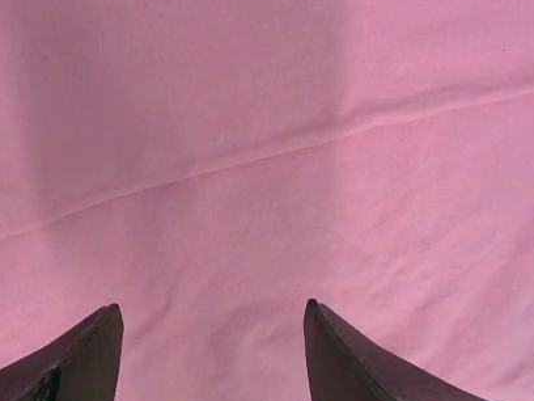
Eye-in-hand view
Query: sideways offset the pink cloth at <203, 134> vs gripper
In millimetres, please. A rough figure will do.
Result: Left 3 mm.
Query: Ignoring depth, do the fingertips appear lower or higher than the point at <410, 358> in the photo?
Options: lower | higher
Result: higher
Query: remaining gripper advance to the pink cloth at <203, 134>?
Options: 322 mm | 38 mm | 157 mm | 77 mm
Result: 77 mm
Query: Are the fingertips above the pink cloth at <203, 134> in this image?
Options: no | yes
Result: no
